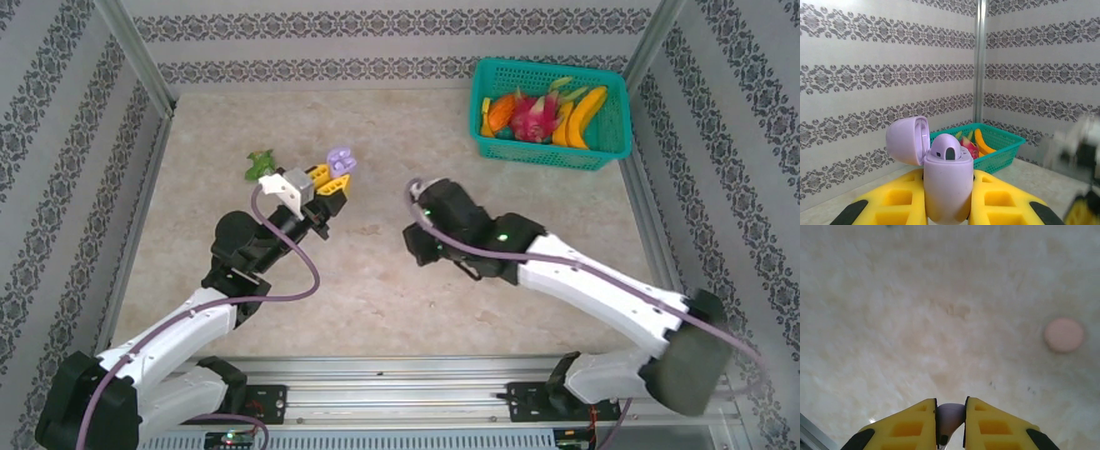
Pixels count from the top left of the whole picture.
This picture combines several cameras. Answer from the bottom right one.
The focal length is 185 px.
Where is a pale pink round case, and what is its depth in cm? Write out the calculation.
Position in the image: (1064, 334)
Endpoints: (1063, 317), (1063, 352)
Size in the image = 352 - 317 = 35 px
Actual size ≈ 5.0 cm
Distance = focal length * actual size / size in the image = 185 * 5.0 / 35 = 26.4 cm
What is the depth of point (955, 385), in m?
0.277
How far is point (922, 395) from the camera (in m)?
0.281
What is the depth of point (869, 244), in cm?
38.6
